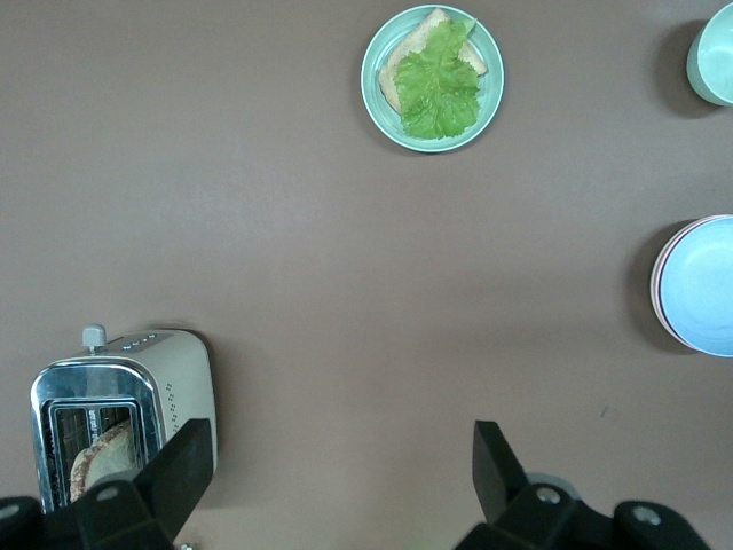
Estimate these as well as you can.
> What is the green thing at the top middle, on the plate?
A lettuce leaf
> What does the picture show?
A robot gripper is above a grey-brown surface with a toaster holding bread, a plate of bread and lettuce, a stack of plates and a turquoise bowl or cup.
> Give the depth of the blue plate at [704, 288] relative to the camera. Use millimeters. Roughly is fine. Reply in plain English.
It's about 641 mm away.
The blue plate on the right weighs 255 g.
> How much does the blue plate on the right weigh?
255 g
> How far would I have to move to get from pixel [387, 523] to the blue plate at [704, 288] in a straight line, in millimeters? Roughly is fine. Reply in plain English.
The distance is about 599 mm.
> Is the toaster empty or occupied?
Occupied
